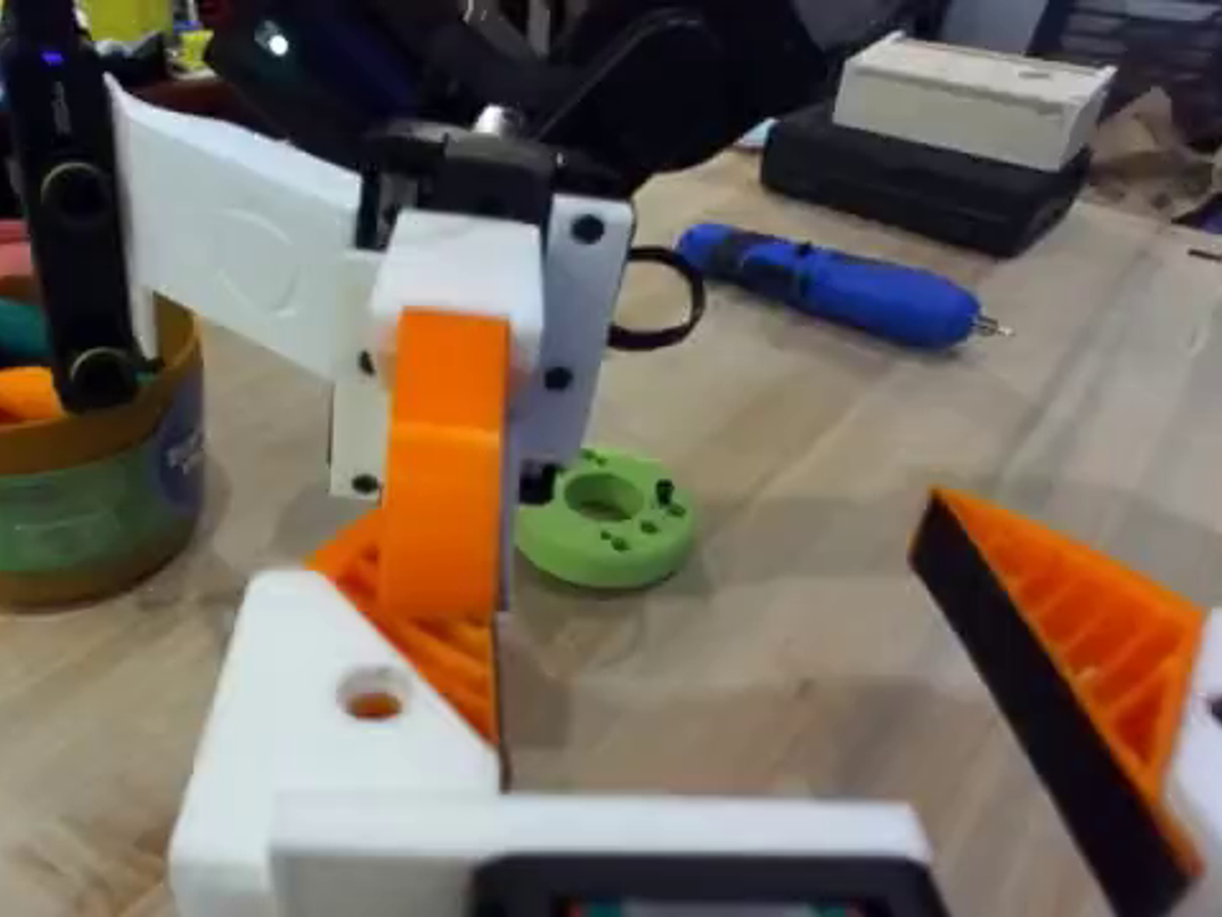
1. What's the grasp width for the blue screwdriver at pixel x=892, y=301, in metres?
Roughly 0.041 metres.
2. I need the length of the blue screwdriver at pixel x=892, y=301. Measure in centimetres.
I make the blue screwdriver at pixel x=892, y=301 about 23.2 centimetres.
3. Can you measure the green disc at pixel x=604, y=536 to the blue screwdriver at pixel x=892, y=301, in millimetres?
roughly 306 millimetres
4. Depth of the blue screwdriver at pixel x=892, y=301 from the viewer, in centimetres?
It's roughly 59.5 centimetres from the lens.
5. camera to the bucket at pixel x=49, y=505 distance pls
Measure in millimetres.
Close to 357 millimetres.
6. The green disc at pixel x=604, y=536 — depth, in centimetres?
I'd say 41.6 centimetres.
